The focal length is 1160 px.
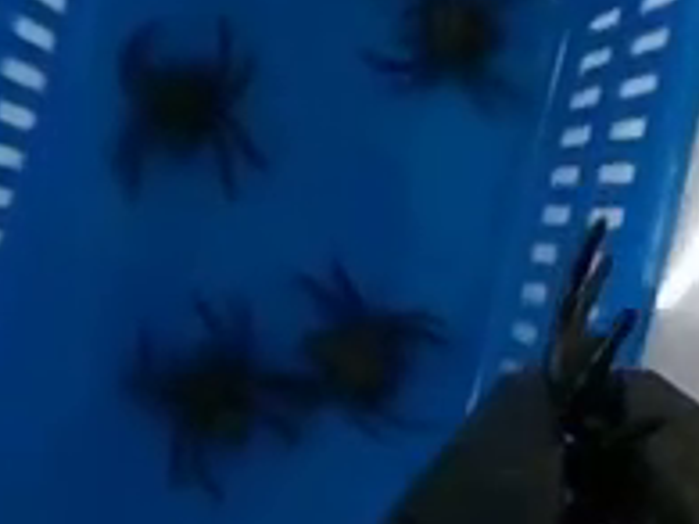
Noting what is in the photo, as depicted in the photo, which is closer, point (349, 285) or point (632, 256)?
point (632, 256)

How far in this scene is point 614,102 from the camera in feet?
0.594

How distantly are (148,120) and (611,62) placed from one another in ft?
0.272

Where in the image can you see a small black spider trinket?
(582, 342)

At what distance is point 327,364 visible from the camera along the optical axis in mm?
214

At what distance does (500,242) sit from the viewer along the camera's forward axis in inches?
8.37

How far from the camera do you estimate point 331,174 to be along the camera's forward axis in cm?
21.3

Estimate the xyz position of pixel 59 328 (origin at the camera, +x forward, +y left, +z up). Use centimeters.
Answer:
(21.4, 5.1, -1.2)

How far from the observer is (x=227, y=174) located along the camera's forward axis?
0.701 ft

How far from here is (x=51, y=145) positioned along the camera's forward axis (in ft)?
0.694

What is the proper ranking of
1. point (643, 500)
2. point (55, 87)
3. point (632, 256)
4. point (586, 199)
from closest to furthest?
1. point (643, 500)
2. point (632, 256)
3. point (586, 199)
4. point (55, 87)

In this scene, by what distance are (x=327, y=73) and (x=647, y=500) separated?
0.143 meters

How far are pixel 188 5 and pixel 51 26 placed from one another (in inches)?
0.93

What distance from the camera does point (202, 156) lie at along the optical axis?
213 millimetres

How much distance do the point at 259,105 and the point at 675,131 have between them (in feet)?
0.270

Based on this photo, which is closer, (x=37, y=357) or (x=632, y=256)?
(x=632, y=256)

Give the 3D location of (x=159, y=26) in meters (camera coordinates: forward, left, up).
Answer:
(0.212, 0.034, 0.042)

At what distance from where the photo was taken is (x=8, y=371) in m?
0.214
